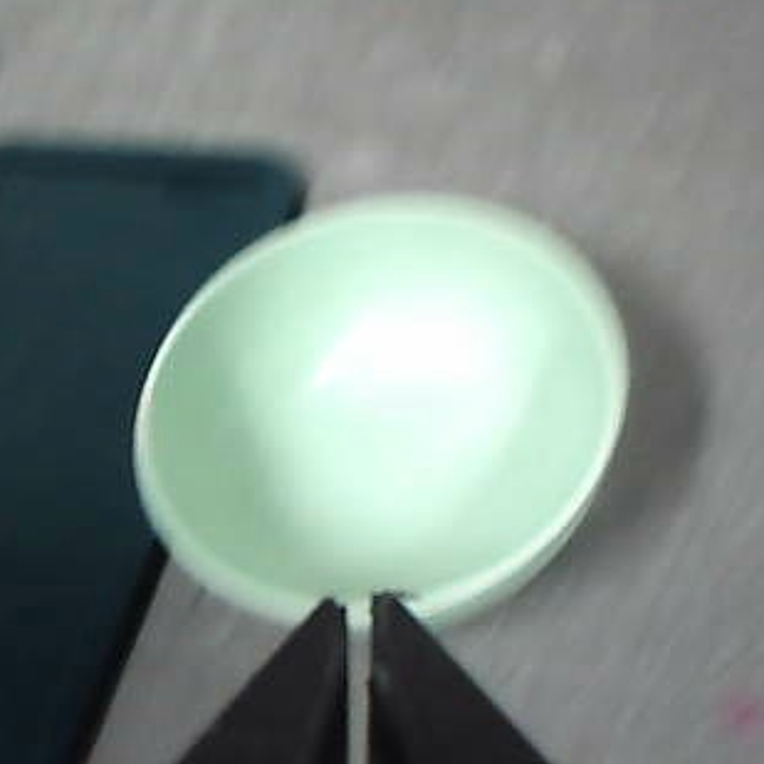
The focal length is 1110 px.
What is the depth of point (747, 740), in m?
0.29
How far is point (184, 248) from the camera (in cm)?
42.8
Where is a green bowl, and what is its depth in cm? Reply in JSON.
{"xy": [386, 394], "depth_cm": 37.9}
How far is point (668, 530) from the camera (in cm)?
32.4
